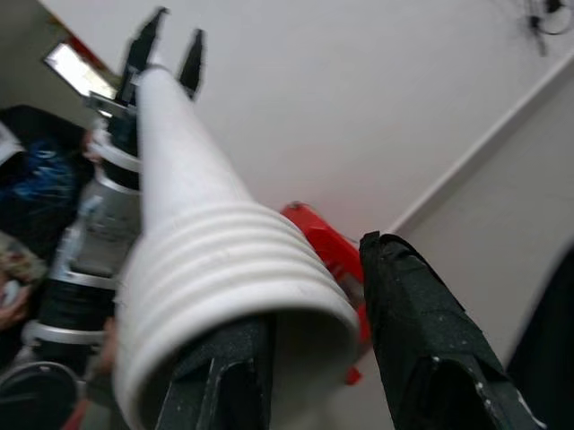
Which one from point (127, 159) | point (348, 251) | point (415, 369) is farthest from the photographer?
point (348, 251)

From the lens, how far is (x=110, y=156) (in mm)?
292

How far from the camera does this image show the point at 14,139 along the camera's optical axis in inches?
36.07

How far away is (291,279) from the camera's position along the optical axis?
0.071 metres

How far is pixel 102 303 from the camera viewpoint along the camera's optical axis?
0.333 metres

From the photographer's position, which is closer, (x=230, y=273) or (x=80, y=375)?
(x=230, y=273)

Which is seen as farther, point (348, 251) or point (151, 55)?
point (348, 251)

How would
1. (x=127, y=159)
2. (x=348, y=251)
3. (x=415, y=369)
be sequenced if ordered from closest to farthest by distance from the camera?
(x=415, y=369), (x=127, y=159), (x=348, y=251)

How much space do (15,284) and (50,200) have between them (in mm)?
223

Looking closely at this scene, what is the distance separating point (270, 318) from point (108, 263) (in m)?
0.310

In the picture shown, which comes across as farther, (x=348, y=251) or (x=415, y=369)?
(x=348, y=251)

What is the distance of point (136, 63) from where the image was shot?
12.12 inches

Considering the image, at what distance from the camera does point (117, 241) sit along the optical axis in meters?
0.325

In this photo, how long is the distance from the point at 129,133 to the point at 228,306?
10.56 inches

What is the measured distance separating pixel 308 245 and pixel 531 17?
1.374m

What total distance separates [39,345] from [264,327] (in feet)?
1.109

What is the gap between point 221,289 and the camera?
6.5 centimetres

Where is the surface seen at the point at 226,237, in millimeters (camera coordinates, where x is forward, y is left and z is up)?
(76, 13, -6)

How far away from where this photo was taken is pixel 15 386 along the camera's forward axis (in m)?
0.291

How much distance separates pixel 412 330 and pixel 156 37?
1.115ft

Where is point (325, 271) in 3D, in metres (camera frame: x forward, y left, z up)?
(0.083, -0.009, -0.014)

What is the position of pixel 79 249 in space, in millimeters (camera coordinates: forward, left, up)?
(323, 187, -35)

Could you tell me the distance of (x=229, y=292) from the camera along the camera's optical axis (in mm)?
65
